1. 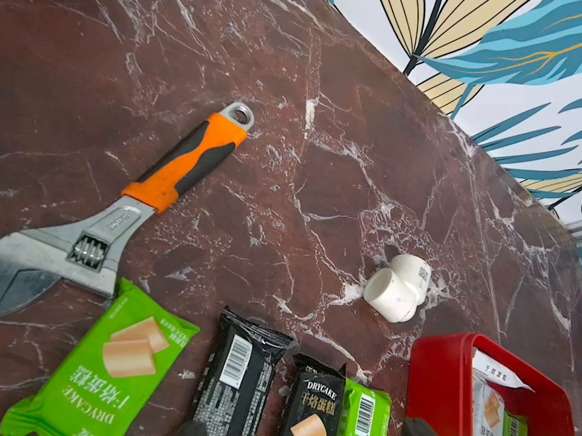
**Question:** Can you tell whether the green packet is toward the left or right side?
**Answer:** left

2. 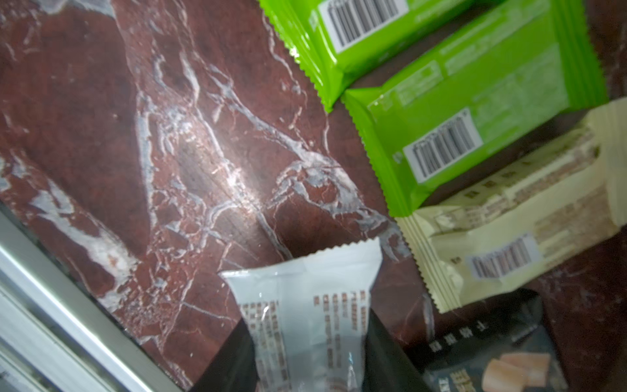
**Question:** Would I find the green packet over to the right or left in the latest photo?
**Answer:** right

